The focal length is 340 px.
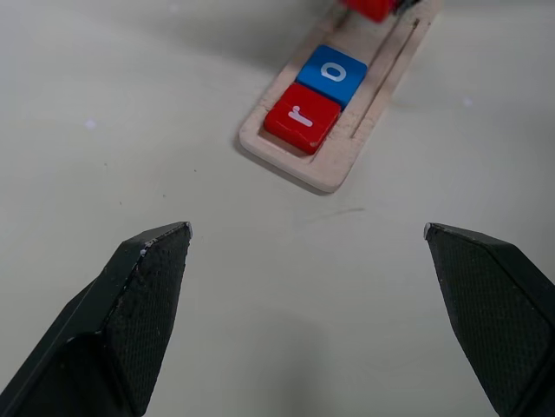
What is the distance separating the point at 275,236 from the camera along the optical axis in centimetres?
15.5

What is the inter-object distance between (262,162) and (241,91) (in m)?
0.046

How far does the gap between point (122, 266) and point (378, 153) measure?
142mm

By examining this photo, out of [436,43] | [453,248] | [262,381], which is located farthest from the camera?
[436,43]

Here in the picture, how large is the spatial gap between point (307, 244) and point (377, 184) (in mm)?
48

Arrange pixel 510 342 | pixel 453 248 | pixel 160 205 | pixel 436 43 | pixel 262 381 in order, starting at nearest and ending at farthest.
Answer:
pixel 510 342, pixel 453 248, pixel 262 381, pixel 160 205, pixel 436 43

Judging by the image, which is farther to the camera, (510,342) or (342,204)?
(342,204)

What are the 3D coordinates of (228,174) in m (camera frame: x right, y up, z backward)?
(-0.024, 0.017, -0.169)

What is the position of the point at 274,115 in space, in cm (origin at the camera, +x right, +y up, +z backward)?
(-0.1, 4.8, -17.4)

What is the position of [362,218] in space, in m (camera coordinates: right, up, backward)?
(0.040, -0.004, -0.163)

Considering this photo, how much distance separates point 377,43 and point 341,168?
0.090 metres

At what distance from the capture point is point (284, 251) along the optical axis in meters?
0.153

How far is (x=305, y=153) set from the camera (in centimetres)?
17.3

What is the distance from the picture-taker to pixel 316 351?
0.445 ft

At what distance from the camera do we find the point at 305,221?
0.160 metres

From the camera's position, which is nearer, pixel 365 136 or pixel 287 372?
pixel 287 372

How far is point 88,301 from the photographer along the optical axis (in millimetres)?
62

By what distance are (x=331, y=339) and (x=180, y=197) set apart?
0.302ft

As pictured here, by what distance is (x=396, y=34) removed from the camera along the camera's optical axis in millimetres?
204

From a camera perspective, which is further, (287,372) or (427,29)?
(427,29)

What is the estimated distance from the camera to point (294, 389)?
12.9 centimetres

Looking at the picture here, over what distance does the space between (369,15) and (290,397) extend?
171mm

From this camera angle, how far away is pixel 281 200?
0.164 meters
